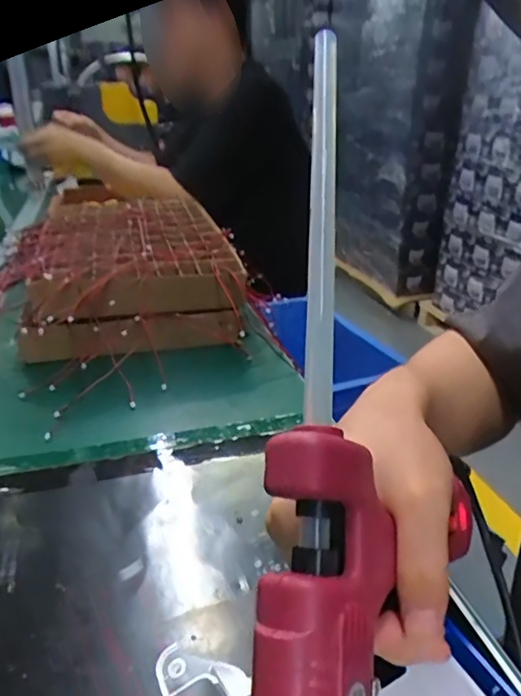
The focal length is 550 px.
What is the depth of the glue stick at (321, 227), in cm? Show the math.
Edges: (326, 29), (316, 424)
Real size ~ 18.3 cm
Size in pixels = sqrt((326 - 316)**2 + (424 - 29)**2) = 395 px
Depth = focal length * real size / size in pixels = 550 * 18.3 / 395 = 25.5 cm
